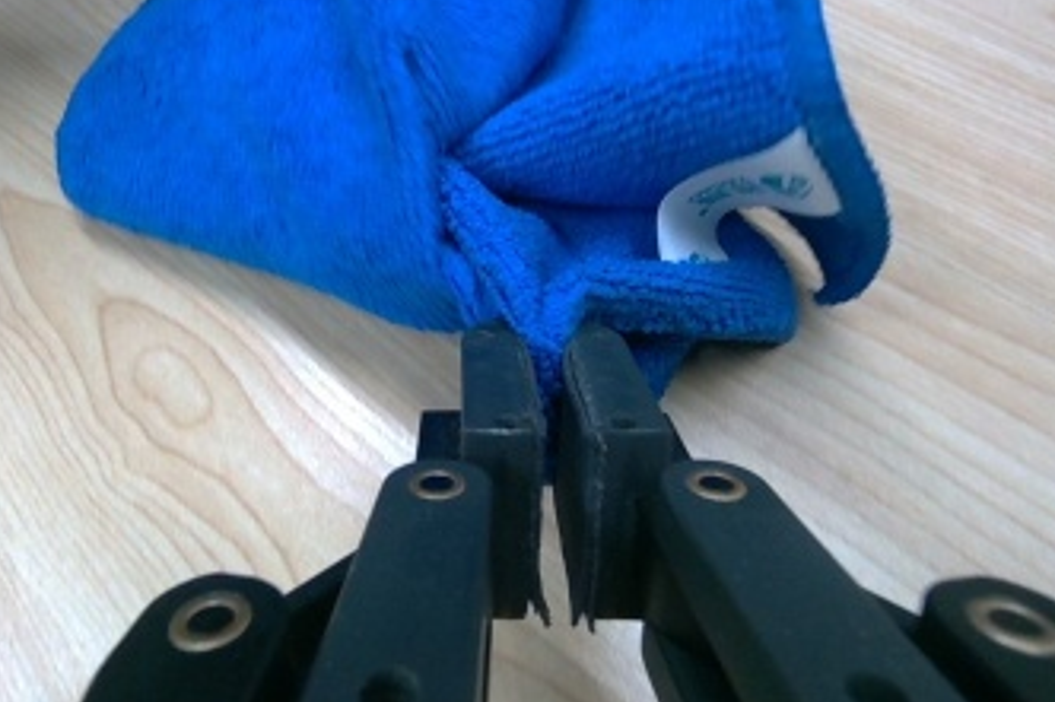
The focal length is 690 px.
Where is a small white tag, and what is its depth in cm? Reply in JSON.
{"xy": [776, 179], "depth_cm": 10.4}
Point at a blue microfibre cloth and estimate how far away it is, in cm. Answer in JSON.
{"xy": [411, 125], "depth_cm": 11.3}
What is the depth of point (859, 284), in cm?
11.1
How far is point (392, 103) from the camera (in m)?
0.121
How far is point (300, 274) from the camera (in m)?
0.150
